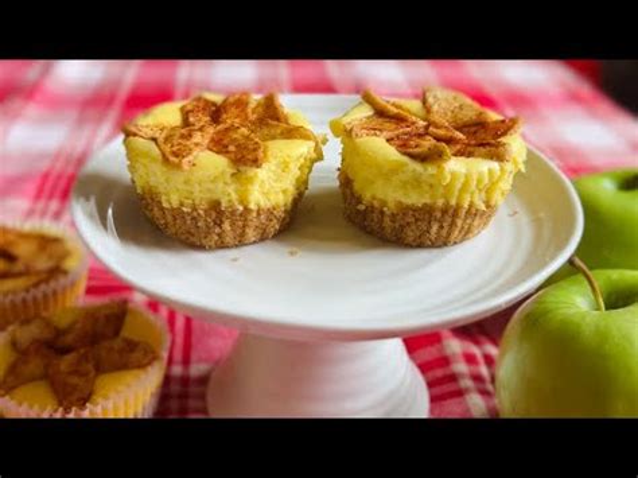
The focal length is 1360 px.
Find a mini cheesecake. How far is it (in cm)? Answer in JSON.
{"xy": [221, 167], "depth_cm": 48.1}
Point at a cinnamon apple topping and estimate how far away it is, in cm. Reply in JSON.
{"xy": [224, 129], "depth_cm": 50.5}
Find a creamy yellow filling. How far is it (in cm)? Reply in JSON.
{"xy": [220, 170], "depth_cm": 48.1}
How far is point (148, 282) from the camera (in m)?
0.47
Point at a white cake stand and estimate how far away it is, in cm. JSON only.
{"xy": [330, 286], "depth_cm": 47.5}
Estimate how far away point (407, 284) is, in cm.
47.7
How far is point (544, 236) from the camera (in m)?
0.51
